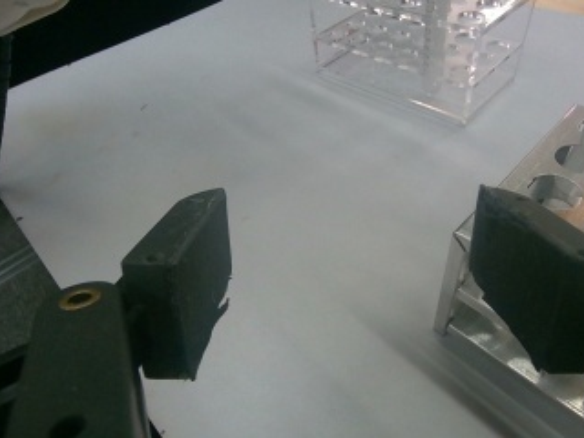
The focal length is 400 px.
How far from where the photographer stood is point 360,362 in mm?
184

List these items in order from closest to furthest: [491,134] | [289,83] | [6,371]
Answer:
[6,371] → [491,134] → [289,83]

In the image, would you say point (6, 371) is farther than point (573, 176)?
No

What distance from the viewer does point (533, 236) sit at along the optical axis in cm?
7.6

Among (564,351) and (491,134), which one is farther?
(491,134)

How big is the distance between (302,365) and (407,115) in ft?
0.686

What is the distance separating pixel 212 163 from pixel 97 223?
0.087 meters

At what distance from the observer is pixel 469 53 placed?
0.251m

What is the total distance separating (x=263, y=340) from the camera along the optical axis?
20.0 cm

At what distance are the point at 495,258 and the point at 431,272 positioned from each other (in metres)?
0.124

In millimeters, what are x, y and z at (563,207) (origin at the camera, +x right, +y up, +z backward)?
(98, 4, -135)

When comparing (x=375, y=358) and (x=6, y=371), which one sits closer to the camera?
(x=6, y=371)

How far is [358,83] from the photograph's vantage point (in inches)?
13.56

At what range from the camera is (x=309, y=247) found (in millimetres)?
234

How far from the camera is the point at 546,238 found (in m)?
0.073

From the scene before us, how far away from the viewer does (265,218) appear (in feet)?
0.835

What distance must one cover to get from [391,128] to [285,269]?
144 mm

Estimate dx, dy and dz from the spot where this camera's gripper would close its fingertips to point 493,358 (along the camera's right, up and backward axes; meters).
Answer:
(0.069, -0.051, -0.052)

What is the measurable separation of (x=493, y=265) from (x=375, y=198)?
16.2cm

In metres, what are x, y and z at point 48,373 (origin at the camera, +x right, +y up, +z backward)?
(-0.033, -0.021, -0.057)

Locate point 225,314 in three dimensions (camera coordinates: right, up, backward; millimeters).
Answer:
(-35, -51, -213)

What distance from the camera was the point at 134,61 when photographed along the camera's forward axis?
43.3cm

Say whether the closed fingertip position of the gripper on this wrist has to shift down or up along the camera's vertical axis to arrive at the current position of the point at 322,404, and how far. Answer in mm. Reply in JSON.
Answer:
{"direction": "down", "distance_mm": 74}

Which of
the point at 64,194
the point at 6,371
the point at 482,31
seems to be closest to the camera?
the point at 6,371

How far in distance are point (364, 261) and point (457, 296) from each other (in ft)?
0.233

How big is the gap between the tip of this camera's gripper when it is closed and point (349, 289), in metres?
0.105

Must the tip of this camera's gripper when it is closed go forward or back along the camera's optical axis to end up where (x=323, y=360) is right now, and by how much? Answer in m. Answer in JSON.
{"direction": "forward", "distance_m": 0.077}
